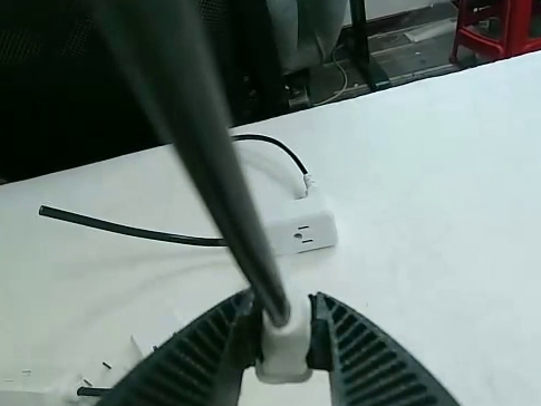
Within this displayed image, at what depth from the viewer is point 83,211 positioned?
0.395m

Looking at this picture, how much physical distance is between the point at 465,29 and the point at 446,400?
5.290ft

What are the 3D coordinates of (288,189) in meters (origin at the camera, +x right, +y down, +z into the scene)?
(0.013, -0.010, 0.360)

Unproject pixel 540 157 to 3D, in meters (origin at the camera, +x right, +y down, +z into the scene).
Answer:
(0.180, -0.030, 0.326)

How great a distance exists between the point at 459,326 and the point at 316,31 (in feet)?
1.467

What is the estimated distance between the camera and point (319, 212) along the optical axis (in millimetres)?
295

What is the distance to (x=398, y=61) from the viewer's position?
5.335ft

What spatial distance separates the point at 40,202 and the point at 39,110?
180mm

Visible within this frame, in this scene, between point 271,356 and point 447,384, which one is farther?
point 447,384

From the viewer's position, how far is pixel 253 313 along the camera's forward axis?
4.67 inches

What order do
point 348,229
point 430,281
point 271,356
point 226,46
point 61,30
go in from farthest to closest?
1. point 226,46
2. point 61,30
3. point 348,229
4. point 430,281
5. point 271,356

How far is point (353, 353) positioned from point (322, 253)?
207mm

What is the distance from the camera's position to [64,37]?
511 millimetres

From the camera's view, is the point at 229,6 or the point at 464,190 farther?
the point at 229,6

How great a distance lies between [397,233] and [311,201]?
0.189ft

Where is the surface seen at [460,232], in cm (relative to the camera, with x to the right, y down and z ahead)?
(11.4, 1.8, 29.5)

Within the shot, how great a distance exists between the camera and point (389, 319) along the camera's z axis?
262mm

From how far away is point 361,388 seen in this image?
9.1cm

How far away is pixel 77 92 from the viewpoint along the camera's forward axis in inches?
21.53

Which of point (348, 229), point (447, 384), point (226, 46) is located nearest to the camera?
point (447, 384)

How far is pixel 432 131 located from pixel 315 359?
0.955 ft

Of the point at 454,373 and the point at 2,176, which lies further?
the point at 2,176

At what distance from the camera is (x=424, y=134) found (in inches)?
14.67
